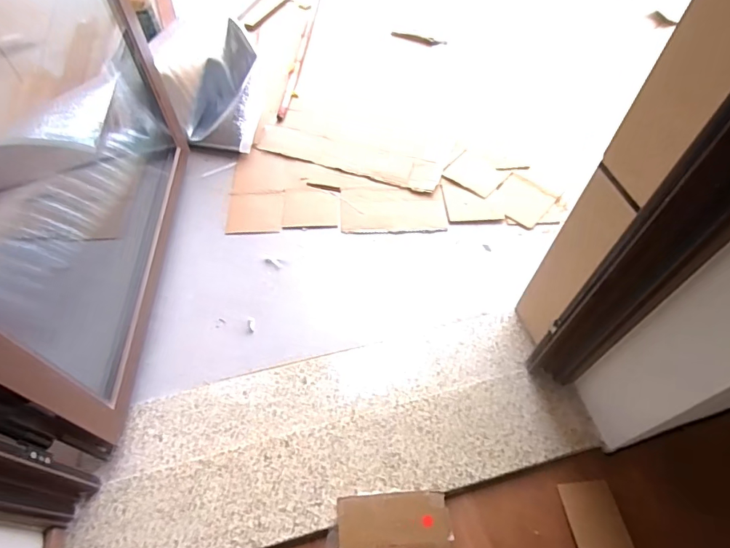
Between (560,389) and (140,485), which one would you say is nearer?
(140,485)

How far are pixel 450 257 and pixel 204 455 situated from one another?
67.5cm

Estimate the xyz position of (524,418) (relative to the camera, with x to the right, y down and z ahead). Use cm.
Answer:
(28.8, 26.1, 80.3)

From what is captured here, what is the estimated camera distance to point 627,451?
780 millimetres

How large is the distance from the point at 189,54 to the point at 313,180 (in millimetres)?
449

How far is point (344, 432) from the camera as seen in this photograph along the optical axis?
785mm

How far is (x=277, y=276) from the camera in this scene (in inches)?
40.36

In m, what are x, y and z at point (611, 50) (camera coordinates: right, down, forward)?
(0.813, -0.737, 1.486)

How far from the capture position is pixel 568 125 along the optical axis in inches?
52.01

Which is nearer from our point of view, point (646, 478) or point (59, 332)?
point (646, 478)

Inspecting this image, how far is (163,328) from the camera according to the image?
0.941m

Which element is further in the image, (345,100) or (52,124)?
(345,100)

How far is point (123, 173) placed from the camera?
41.91 inches

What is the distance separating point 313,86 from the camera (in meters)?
1.485

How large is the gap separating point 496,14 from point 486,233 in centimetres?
113.8

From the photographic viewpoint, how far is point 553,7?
1791 millimetres

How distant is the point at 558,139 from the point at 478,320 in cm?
66.3

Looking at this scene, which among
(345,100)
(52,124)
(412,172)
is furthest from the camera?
(345,100)

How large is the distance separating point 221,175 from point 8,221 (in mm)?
497

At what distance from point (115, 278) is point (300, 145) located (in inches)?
24.33

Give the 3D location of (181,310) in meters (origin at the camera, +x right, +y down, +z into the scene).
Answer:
(-0.404, 0.080, 0.972)

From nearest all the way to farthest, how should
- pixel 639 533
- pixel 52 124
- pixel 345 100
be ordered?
1. pixel 639 533
2. pixel 52 124
3. pixel 345 100

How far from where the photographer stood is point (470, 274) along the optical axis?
41.14 inches
